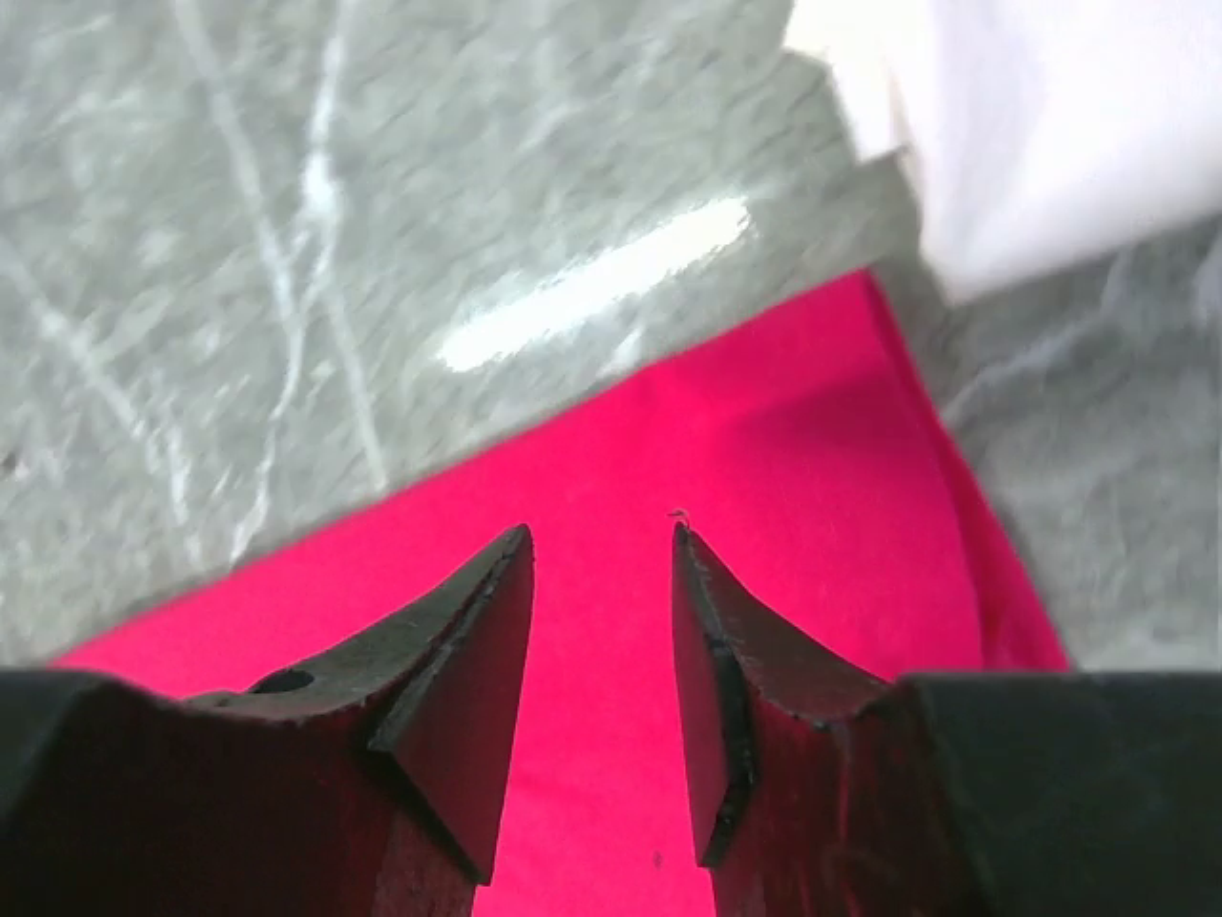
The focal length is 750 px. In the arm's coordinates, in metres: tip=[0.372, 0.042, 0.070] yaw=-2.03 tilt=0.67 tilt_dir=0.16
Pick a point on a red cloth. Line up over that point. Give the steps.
Red cloth: pixel (799, 447)
Where the gripper would land: (696, 460)
Gap right in the image ≈ 0.026 m
Gap up in the image ≈ 0.007 m
Image right, in the arm's axes = (cos(yaw), sin(yaw)) = (cos(-2.03), sin(-2.03)) = (-0.443, -0.896)
Image up, in the arm's axes = (-sin(yaw), cos(yaw)) = (0.896, -0.443)
Move = gap right * image right + gap up * image up = 0.026 * (-0.443, -0.896) + 0.007 * (0.896, -0.443) = (-0.005, -0.026) m
New position = tip + move = (0.372, 0.042) + (-0.005, -0.026) = (0.367, 0.016) m
Distance to move = sqrt((-0.005)^2 + (-0.026)^2) = 0.026 m
Lined up before moving (within 0.02 m)? 0.026 >= 0.02, so no
